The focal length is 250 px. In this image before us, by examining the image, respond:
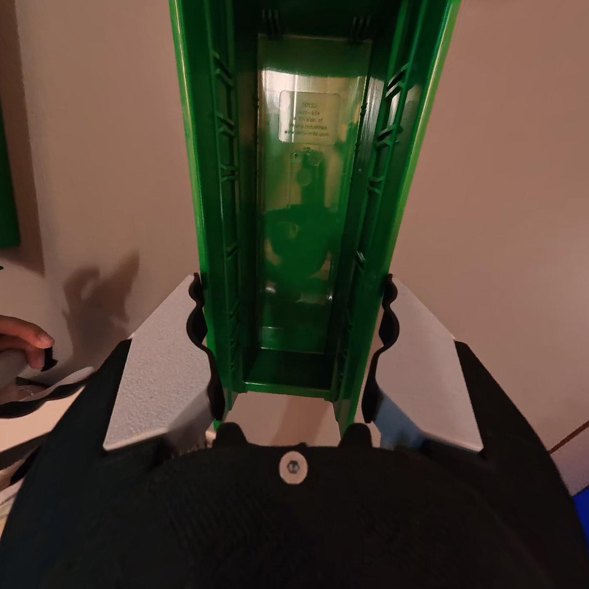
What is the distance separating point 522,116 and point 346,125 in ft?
0.501

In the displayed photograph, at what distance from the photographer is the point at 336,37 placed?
0.506ft

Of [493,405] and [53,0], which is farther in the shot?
[53,0]

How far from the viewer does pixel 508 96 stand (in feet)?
0.643

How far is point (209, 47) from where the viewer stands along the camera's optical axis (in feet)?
0.373

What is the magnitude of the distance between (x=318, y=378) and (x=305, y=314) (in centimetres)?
5.9

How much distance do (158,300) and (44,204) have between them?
0.471 feet

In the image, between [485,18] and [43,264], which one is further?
[43,264]

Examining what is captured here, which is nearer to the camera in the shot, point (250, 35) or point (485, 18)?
point (250, 35)

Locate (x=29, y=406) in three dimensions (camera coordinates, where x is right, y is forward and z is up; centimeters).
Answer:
(-18.6, 17.5, -7.8)

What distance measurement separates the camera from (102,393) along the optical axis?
6.7 centimetres

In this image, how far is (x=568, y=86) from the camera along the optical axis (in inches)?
7.52

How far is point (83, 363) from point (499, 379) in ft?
1.813

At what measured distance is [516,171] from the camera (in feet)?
0.714

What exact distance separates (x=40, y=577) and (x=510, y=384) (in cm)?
42.5

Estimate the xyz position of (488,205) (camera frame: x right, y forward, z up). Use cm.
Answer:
(17.9, 23.1, 8.2)

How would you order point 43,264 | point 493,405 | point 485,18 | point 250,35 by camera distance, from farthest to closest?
point 43,264 > point 485,18 > point 250,35 > point 493,405

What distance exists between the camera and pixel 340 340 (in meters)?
0.193

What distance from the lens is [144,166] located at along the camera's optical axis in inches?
9.22

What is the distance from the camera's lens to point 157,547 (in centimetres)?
4.0

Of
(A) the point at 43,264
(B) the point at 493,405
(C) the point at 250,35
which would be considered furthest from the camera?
(A) the point at 43,264

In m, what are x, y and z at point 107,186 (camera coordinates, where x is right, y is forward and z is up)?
(-0.184, 0.244, 0.106)

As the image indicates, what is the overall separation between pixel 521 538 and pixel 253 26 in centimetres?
23.8
